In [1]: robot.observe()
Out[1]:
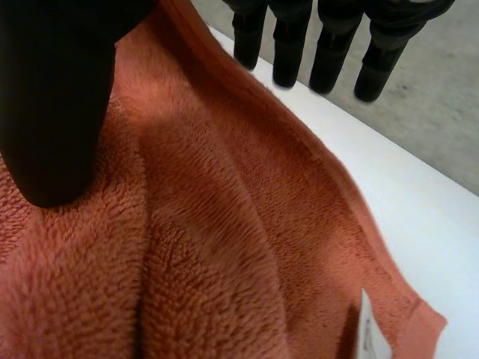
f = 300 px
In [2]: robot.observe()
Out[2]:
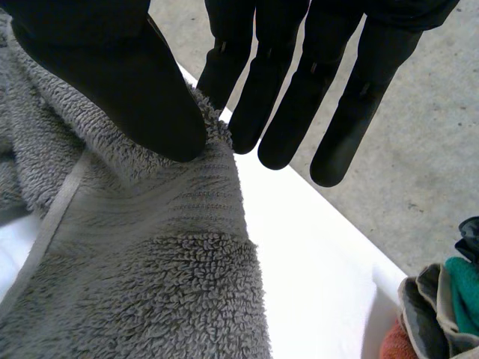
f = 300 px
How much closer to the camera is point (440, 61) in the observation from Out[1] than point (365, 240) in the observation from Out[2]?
16.3 cm
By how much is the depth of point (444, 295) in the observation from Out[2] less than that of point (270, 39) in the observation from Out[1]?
30.2 cm
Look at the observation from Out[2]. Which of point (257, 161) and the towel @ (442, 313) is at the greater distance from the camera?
point (257, 161)
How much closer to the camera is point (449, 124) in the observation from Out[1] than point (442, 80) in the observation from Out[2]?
7.7 cm
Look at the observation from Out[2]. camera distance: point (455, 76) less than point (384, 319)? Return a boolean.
false
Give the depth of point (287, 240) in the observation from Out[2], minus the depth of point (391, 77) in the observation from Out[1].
-9.6 cm
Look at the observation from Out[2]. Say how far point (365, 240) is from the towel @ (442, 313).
34.5 cm
